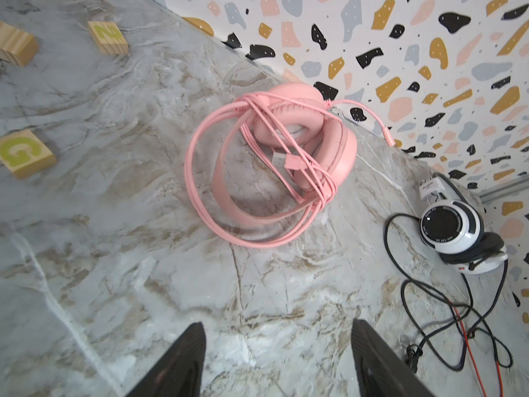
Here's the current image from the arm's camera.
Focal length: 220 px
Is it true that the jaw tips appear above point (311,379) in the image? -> yes
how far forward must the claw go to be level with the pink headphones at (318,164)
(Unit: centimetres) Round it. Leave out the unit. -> 21
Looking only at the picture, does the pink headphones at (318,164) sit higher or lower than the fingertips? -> higher
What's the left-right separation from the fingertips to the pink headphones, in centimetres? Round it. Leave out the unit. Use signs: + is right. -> 5
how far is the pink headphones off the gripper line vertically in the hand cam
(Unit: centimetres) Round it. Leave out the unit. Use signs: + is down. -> -1
